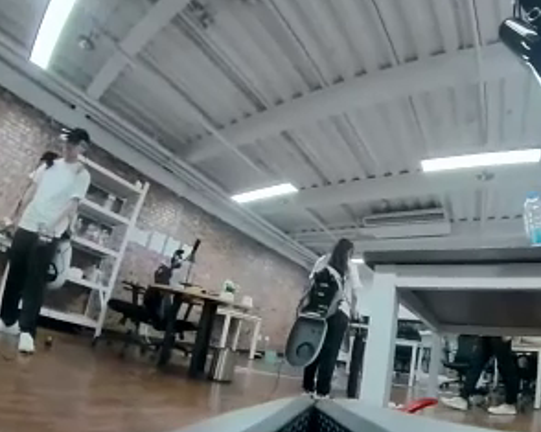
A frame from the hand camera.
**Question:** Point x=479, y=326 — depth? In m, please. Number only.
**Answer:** 1.05

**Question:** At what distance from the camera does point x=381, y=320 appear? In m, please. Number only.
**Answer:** 0.50

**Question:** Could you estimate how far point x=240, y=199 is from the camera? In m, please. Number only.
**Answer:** 4.24

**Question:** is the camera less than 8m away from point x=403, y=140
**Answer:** yes

